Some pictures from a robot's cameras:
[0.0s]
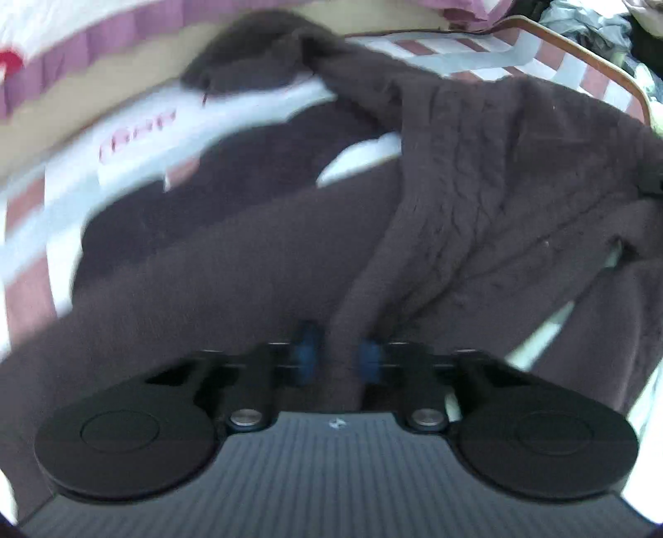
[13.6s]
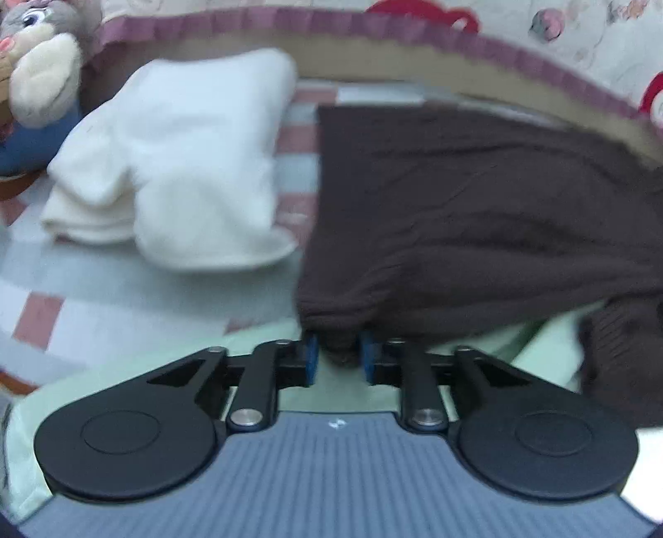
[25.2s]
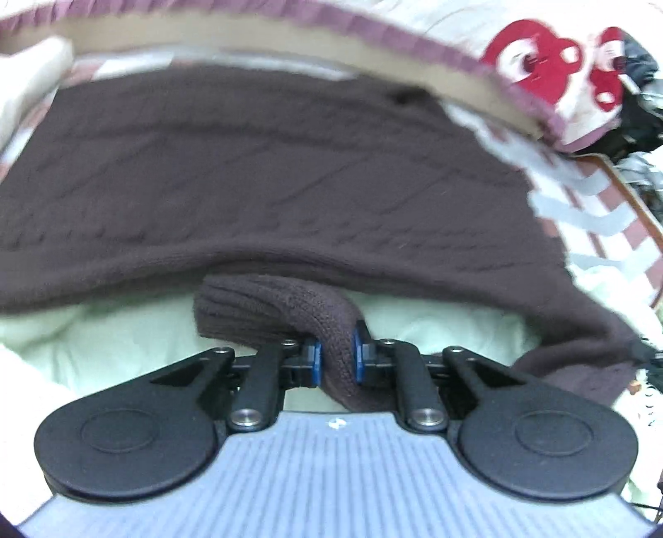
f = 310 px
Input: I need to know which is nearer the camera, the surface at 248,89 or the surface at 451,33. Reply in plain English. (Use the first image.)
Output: Looking at the surface at 248,89 and the surface at 451,33, the camera sits closer to the surface at 248,89.
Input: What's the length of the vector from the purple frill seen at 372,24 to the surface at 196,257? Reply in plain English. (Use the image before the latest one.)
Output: The surface at 196,257 lies at a distance from the purple frill seen at 372,24 of about 0.427m.
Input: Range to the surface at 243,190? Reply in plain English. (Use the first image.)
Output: Measured from the camera, the surface at 243,190 is 0.233m away.
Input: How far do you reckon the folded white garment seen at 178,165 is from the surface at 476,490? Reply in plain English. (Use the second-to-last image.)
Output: Between the folded white garment seen at 178,165 and the surface at 476,490, the distance is 0.252m.
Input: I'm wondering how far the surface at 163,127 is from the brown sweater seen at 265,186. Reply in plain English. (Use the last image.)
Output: The 3D distance between the brown sweater seen at 265,186 and the surface at 163,127 comes to 0.142m.
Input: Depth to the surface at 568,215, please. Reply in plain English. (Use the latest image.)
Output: The depth of the surface at 568,215 is 0.492m.
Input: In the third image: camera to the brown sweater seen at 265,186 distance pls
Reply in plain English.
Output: Measured from the camera, the brown sweater seen at 265,186 is 0.279m away.
